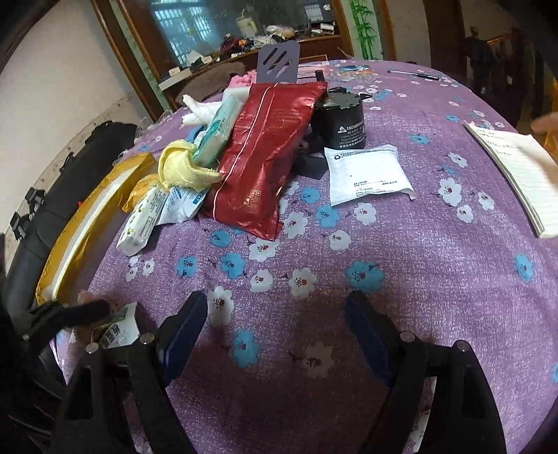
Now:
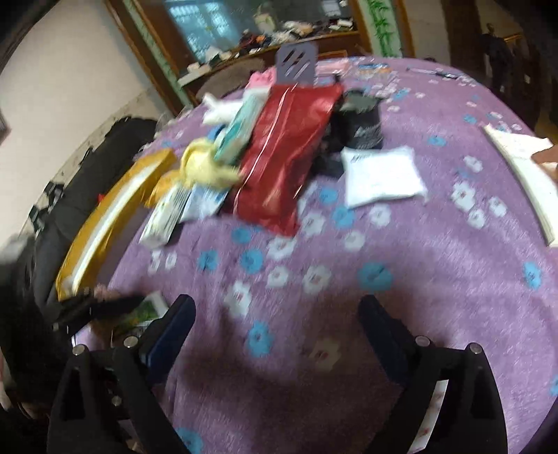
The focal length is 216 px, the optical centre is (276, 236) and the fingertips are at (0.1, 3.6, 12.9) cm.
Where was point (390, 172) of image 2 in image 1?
[374, 169]
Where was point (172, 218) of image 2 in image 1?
[149, 223]
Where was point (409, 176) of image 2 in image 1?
[394, 173]
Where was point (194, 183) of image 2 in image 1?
[171, 185]
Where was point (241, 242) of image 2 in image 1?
[220, 246]
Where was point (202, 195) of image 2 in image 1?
[179, 198]
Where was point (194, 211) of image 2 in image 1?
[171, 215]
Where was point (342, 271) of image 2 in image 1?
[329, 271]
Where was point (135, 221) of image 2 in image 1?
[112, 227]
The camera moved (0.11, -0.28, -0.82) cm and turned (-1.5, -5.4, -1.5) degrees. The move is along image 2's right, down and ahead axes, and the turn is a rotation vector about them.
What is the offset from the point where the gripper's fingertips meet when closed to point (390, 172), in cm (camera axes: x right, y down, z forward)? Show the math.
Match in image 1: (374, 169)
Lens distortion: too large to triangulate
Depth ~ 16.0 cm
Right of the camera ~ 9.7 cm
Down from the camera ~ -5.5 cm
From the fingertips = (right, down, depth) - fingertips = (9.7, -5.5, 16.0) - (0.1, 3.6, 12.9) = (9.6, -9.1, 3.1) cm
Between the fingers? no
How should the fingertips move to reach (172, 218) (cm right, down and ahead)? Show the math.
Match in image 1: (149, 223)
Lens distortion: too large to triangulate
Depth ~ 20.6 cm
Right of the camera ~ -10.8 cm
Down from the camera ~ -1.9 cm
From the fingertips = (right, down, depth) - fingertips = (-10.8, -1.9, 20.6) - (0.1, 3.6, 12.9) = (-10.9, -5.5, 7.7) cm
Between the fingers? no
